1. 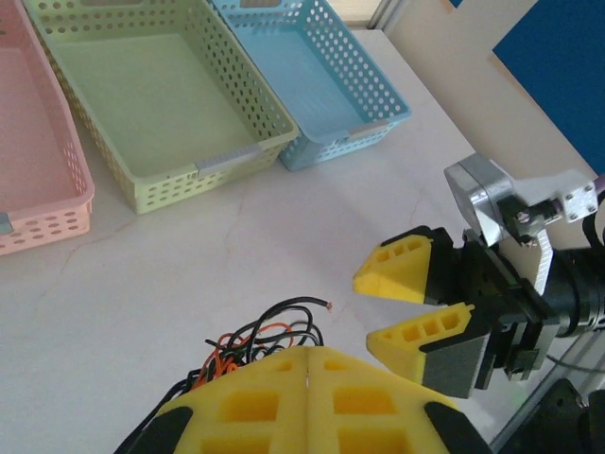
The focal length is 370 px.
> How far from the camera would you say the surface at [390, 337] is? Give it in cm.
The surface at [390, 337] sits about 21.9cm away.
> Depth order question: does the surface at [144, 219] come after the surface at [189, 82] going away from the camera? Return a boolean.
false
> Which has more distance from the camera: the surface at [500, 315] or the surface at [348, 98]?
Looks like the surface at [348, 98].
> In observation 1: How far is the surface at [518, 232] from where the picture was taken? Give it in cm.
Roughly 19.3cm.
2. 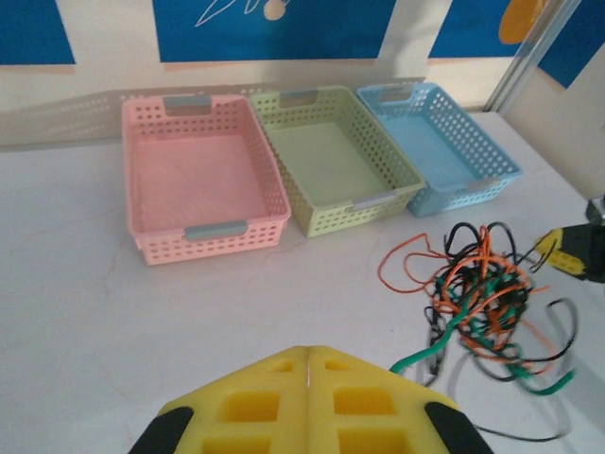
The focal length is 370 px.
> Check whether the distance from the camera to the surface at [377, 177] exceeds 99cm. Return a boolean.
false
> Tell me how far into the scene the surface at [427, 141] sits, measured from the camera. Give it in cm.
Looks like 80.9cm.
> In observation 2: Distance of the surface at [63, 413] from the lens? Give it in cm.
Around 39.1cm.
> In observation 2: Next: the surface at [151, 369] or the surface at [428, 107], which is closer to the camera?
The surface at [151, 369] is nearer the lens.
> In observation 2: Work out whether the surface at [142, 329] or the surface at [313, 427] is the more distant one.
The surface at [142, 329] is the farther one.
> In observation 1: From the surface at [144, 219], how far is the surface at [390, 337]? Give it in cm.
Looks like 30.8cm.
